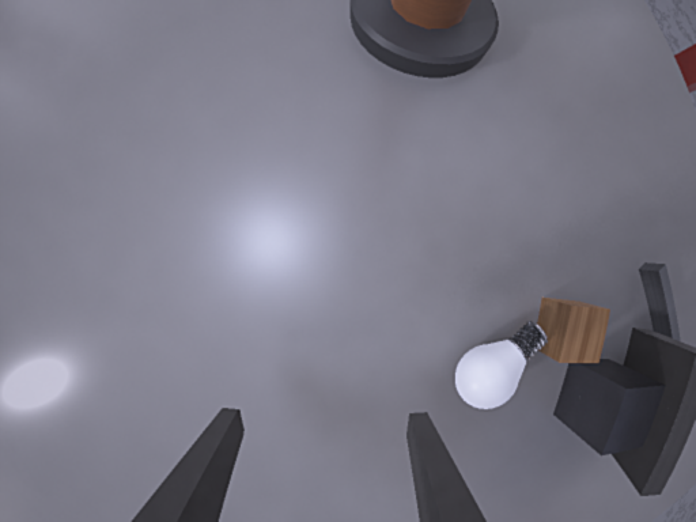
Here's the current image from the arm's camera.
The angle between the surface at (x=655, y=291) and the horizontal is 89°.
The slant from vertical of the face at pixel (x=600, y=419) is 0°.
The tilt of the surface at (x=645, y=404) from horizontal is 0°.
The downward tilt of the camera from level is 87°.
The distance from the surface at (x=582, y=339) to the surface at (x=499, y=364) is 5.3 centimetres.
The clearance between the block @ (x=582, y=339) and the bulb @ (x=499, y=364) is 0.4 centimetres.
